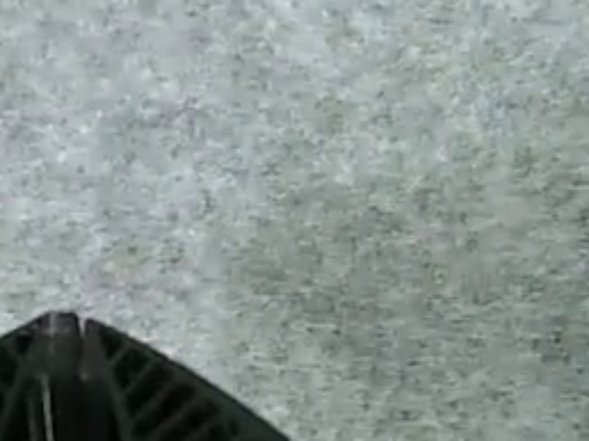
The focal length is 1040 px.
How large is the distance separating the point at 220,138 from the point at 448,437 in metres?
0.07

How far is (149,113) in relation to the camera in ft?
0.55

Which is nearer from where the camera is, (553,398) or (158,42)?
(158,42)

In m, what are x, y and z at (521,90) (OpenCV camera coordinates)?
(0.036, -0.021, 0.176)

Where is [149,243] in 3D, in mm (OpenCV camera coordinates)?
(-24, 4, 176)

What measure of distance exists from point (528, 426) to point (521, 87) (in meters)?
0.06

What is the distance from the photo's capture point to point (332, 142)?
6.88 inches

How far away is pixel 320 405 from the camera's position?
0.624ft

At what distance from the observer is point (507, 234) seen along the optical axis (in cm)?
18.4

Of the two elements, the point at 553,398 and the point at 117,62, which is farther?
the point at 553,398

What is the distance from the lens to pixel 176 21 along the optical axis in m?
0.17

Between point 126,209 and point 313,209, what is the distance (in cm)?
3.2

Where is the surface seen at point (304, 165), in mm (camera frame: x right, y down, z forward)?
(2, -9, 175)

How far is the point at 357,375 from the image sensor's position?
7.45 inches

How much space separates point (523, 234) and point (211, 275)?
53mm

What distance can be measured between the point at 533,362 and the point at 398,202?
3.8cm

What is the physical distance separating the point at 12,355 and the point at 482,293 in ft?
0.31

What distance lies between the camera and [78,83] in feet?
0.54

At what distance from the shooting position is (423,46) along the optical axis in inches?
6.76

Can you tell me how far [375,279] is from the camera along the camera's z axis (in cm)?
18.4
